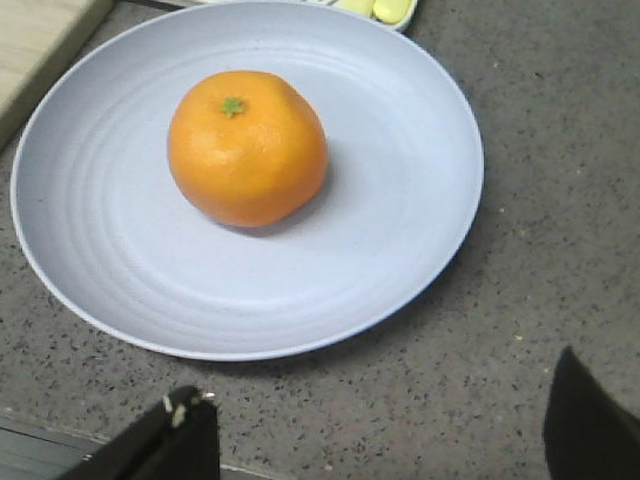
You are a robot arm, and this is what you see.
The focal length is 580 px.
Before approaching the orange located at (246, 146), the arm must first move 5.6 centimetres left and 3.1 centimetres up.
